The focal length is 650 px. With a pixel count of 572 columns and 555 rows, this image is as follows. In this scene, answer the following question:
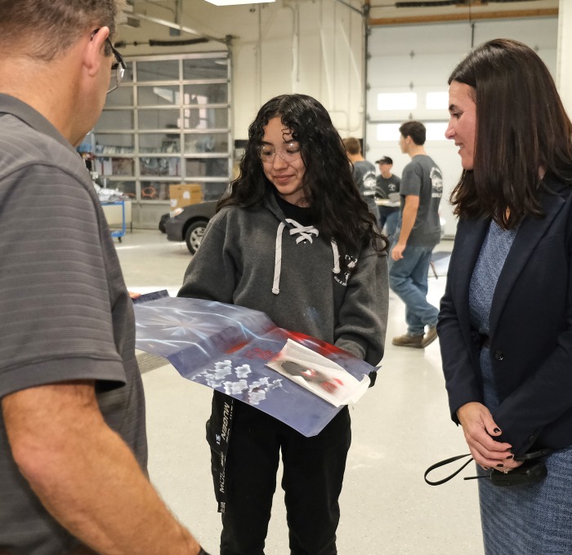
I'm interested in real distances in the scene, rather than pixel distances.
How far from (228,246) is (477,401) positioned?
0.82 meters

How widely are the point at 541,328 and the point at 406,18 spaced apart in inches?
448

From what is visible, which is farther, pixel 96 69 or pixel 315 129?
pixel 315 129

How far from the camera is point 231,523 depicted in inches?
75.2

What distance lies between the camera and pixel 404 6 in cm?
1163

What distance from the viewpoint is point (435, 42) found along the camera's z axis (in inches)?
453

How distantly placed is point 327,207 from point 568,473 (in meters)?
0.95

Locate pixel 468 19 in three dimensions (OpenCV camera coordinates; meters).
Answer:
(3.16, -4.48, 11.27)

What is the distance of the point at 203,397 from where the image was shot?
4.11 m

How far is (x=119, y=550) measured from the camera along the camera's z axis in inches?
31.3

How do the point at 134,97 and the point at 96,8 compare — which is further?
the point at 134,97

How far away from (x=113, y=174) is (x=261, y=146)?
1286cm

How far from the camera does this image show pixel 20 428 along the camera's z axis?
2.41 ft

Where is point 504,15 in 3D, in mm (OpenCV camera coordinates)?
(3727, -4480, 11109)

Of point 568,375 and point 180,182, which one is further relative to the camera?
point 180,182

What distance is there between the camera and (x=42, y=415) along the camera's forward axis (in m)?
0.73

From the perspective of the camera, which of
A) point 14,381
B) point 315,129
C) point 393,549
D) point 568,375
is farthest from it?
point 393,549

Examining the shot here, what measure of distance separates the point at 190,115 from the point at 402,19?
4.57m

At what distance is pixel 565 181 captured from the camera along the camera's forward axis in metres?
1.47

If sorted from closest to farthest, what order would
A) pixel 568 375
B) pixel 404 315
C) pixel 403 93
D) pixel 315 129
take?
pixel 568 375 → pixel 315 129 → pixel 404 315 → pixel 403 93

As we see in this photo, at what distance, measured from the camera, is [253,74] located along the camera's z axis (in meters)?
12.7

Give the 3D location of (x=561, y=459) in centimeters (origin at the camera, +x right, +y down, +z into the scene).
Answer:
(61, 40, 144)

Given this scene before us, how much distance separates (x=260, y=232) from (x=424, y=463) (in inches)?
71.9
